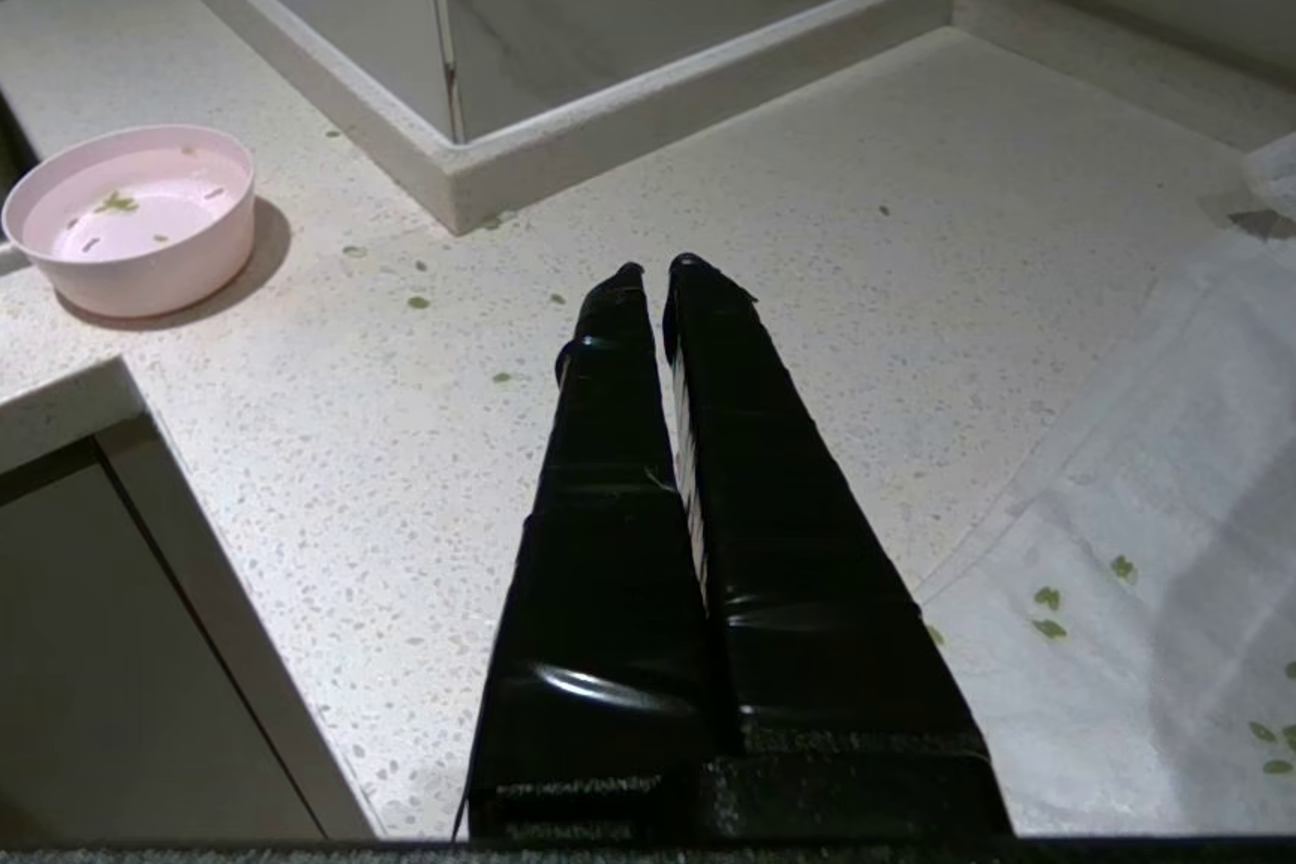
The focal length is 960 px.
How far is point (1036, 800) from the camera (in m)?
0.301
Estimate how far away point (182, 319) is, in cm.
48.1
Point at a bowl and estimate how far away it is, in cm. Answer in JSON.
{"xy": [129, 211], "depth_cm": 51.6}
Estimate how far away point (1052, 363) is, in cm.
44.5
